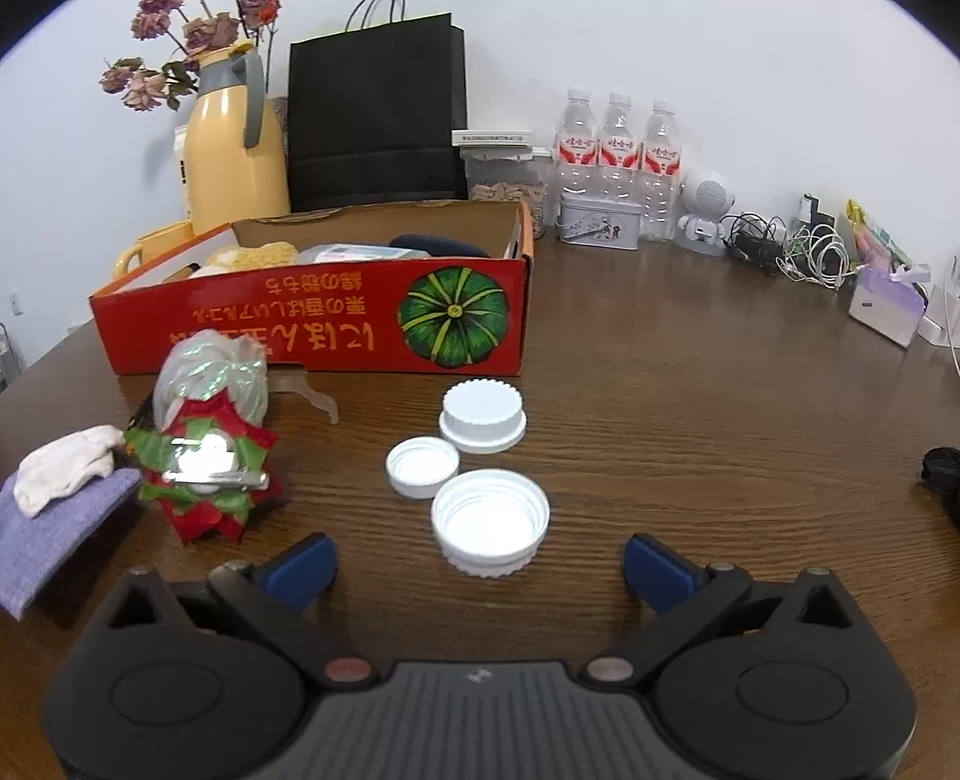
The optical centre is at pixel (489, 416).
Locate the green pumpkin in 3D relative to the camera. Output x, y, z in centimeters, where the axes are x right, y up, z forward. (-1.6, 6.2, 23.1)
